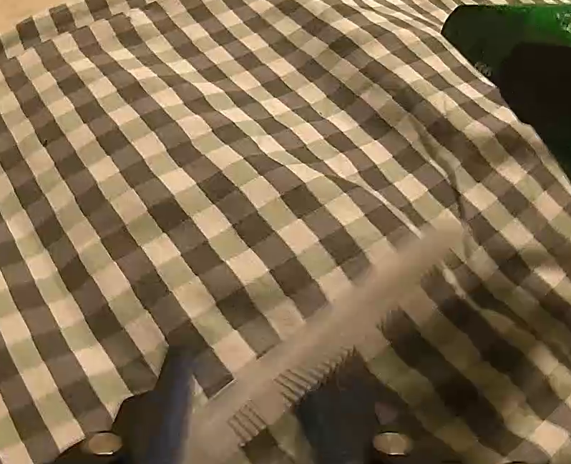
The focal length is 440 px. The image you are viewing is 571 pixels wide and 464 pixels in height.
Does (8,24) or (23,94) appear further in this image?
(8,24)

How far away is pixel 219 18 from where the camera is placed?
0.184 meters

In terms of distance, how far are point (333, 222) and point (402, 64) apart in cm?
8.4

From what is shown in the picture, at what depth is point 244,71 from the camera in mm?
174

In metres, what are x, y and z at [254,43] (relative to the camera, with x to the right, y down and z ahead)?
(-0.012, -0.083, 0.181)

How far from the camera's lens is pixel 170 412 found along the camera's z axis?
87 millimetres

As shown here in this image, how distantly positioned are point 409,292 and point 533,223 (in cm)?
5.6

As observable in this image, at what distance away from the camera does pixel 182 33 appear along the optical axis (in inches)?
7.02

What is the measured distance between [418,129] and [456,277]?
5.9 cm

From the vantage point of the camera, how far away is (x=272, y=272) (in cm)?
12.2

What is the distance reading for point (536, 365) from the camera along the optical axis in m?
0.110

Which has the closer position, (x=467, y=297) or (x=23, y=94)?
(x=467, y=297)

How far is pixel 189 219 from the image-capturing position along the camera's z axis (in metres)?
0.130

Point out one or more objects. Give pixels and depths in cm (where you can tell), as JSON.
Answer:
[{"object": "grey checked cloth", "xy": [118, 191], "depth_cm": 13.5}, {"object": "packet", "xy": [547, 26], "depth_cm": 6.7}, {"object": "clear plastic comb", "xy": [333, 327]}]

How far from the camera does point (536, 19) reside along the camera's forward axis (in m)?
0.068

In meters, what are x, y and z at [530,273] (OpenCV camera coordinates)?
(0.082, 0.013, 0.130)

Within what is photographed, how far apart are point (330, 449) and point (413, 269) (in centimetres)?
6.6
